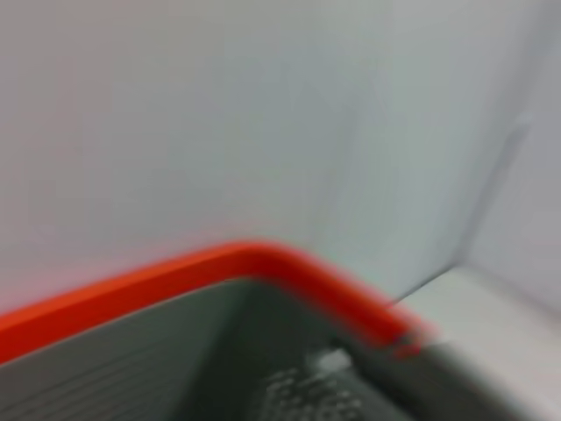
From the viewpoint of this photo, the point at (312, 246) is 43.5 centimeters away.
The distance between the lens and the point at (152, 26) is 23.7 centimeters.
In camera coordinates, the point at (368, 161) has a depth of 43.4 centimeters.
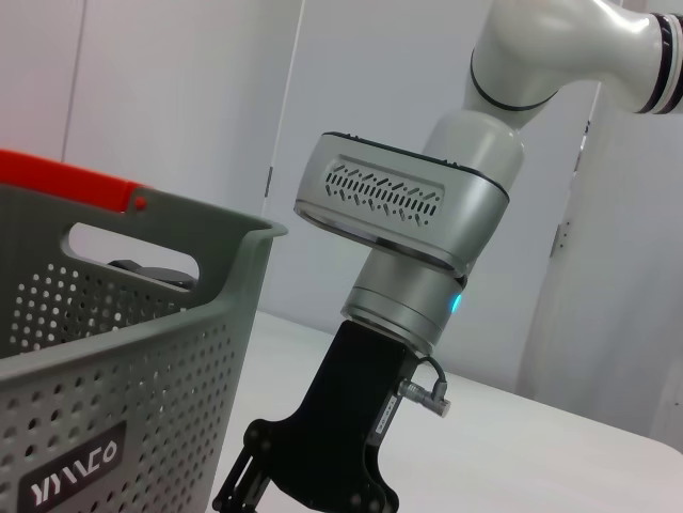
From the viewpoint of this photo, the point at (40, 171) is 46.3 centimeters away.
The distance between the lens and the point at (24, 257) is 47.1 centimeters.
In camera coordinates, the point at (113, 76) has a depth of 58.5 centimeters.
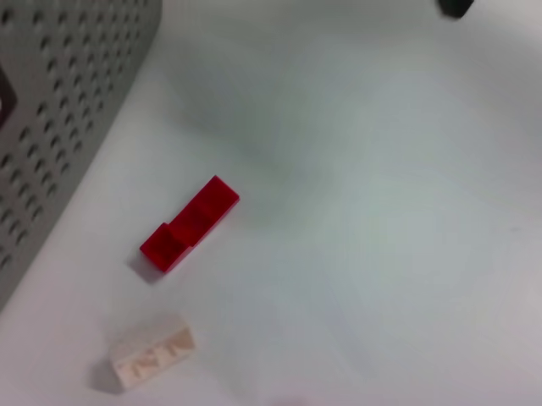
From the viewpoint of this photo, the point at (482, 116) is 29.7 centimeters away.
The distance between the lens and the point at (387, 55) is 30.0 centimeters.
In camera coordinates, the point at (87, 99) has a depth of 19.5 centimeters.
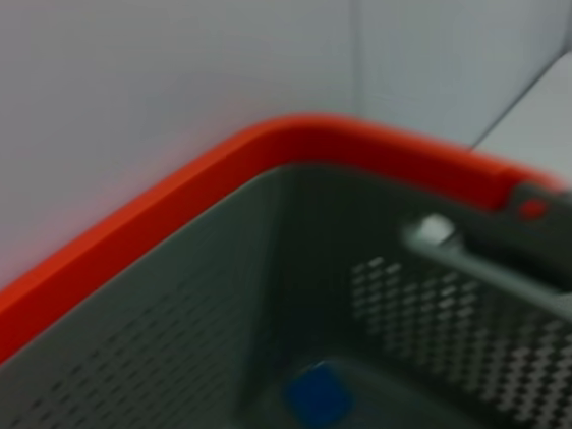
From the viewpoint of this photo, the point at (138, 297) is 27.0 centimeters away.
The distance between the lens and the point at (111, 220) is 25.1 centimeters.
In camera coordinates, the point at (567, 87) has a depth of 58.6 centimeters.
